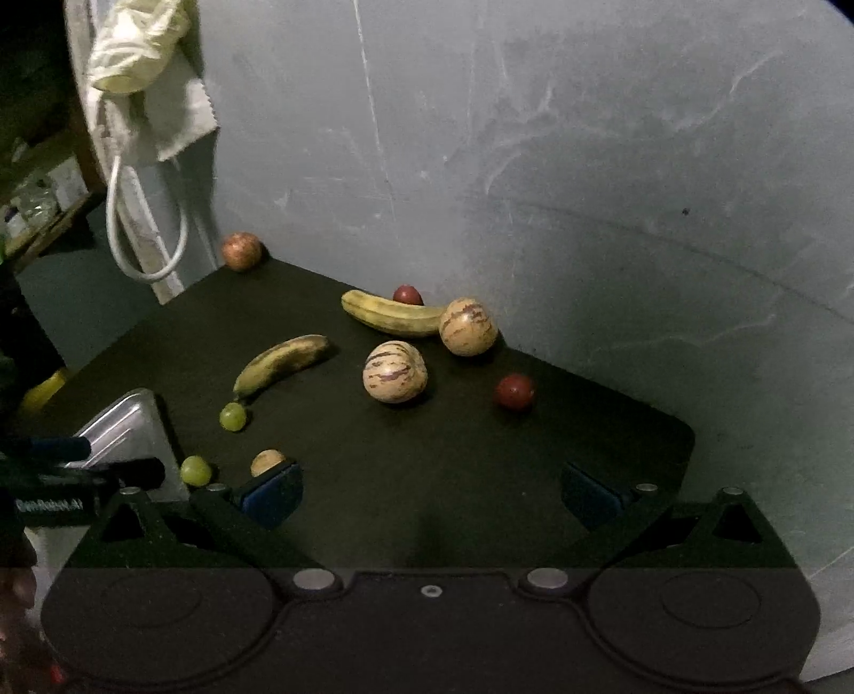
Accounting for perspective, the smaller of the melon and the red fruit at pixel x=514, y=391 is the red fruit.
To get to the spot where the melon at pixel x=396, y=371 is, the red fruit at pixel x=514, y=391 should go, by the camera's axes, 9 cm to the left, 2 cm up and 0 cm back.
